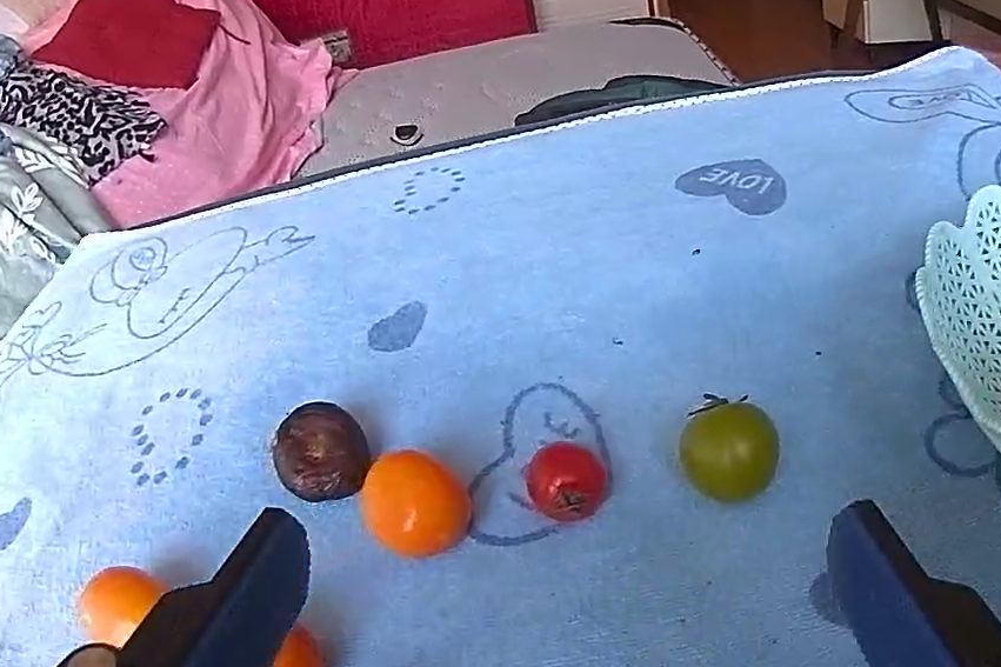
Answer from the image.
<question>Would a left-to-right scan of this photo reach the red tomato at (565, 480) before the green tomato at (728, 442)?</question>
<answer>yes</answer>
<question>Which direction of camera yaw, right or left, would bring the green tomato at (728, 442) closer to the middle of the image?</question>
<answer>right</answer>
